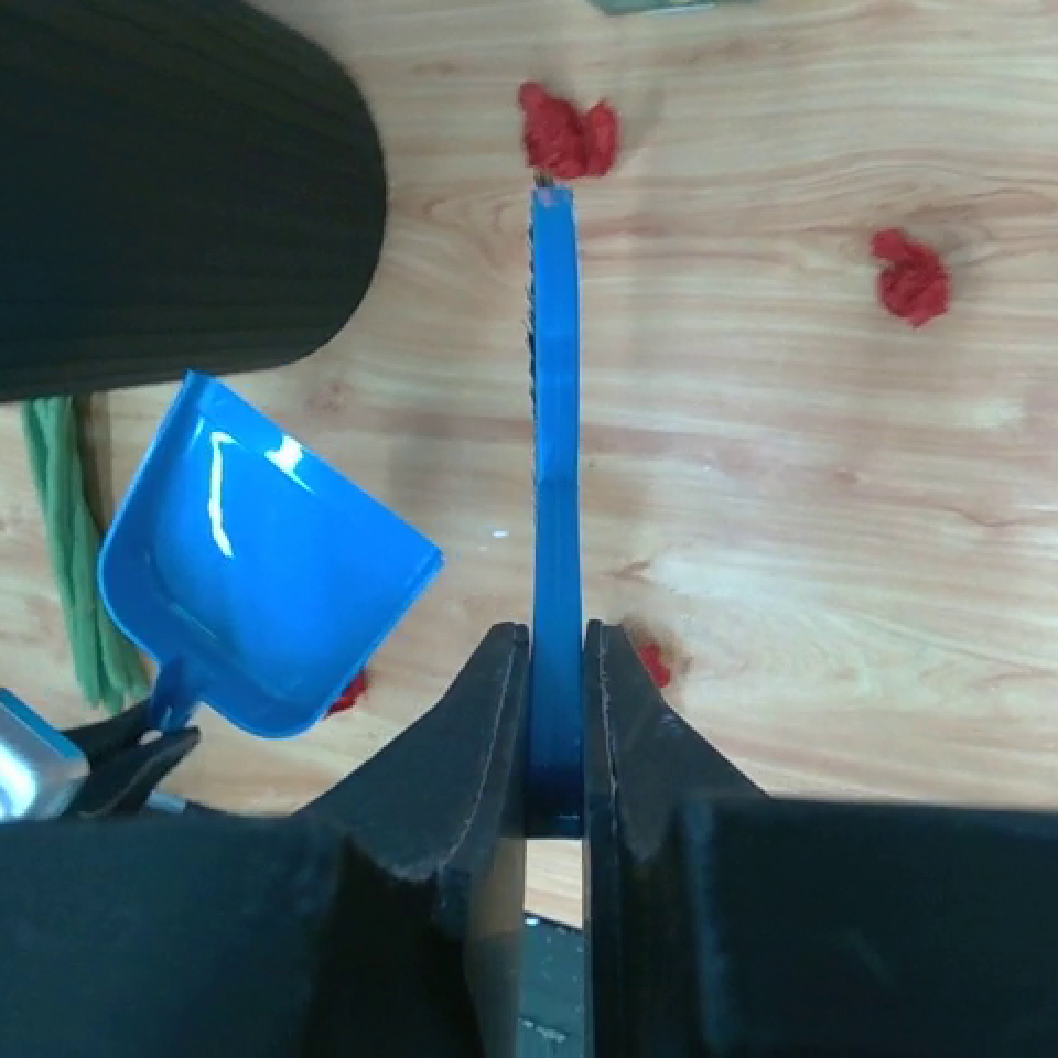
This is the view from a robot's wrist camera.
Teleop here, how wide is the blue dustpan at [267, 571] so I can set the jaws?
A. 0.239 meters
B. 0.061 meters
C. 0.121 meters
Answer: C
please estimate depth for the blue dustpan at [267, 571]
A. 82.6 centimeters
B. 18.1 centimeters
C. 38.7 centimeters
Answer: C
